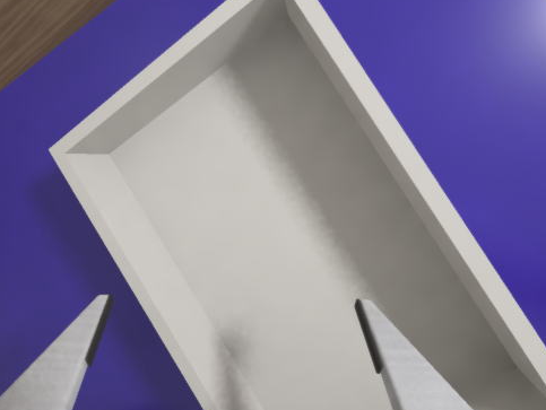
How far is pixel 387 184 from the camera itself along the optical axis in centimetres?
18.5

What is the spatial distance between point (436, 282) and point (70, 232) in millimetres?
218

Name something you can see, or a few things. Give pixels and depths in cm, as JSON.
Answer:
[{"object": "tray", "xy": [299, 235], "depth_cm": 19.4}]

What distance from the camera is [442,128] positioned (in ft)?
0.596

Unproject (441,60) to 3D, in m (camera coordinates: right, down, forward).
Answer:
(0.078, -0.069, 0.178)

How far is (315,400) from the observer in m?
0.205

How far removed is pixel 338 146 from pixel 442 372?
12.7 cm

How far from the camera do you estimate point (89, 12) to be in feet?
0.643

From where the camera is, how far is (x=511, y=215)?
7.21 inches

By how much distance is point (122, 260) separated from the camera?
167 millimetres

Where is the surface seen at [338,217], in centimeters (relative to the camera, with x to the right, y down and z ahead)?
(3.3, 0.6, 19.0)

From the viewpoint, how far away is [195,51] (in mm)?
153

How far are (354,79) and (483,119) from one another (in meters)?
0.075

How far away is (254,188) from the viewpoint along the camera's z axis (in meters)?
0.194

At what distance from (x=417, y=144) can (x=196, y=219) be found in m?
0.123
